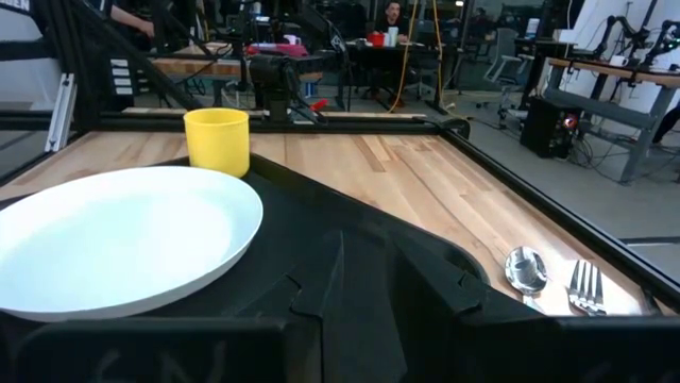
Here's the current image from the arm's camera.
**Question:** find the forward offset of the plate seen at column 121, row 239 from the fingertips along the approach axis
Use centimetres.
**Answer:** 22.5 cm

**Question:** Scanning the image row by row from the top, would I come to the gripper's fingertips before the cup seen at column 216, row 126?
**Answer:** no

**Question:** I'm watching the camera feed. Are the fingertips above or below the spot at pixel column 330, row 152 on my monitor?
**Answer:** below

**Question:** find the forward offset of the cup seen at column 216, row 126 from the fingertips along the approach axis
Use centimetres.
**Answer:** 36.1 cm

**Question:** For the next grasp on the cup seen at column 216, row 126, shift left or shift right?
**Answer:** left

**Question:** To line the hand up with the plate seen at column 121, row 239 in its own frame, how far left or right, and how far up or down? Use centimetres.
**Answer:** 24.0 cm left and 12.0 cm down

